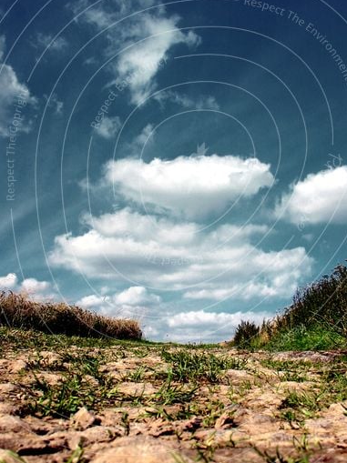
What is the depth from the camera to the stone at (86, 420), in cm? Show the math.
Edge pixels: (91, 412), (75, 428)
True size across the line of sight ≈ 18.6 cm
Apparent size = √((91 - 75)² + (428 - 412)²) = 23 px
Focal length ≈ 410 px
Distance from the camera = focal length × true size / apparent size = 410 × 18.6 / 23 = 331.6 cm
